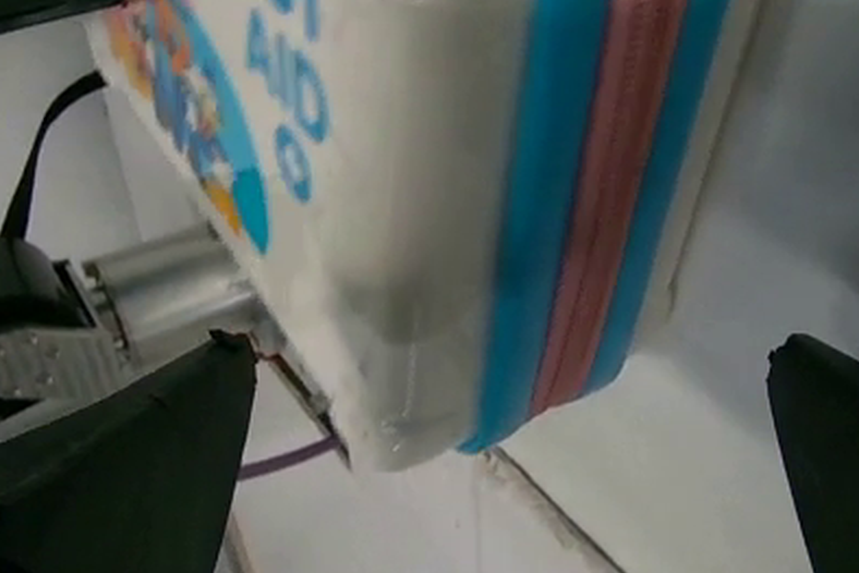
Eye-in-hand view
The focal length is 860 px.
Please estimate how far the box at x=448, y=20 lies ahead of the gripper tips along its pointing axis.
2.0 centimetres.

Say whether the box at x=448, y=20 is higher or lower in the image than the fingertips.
Higher.

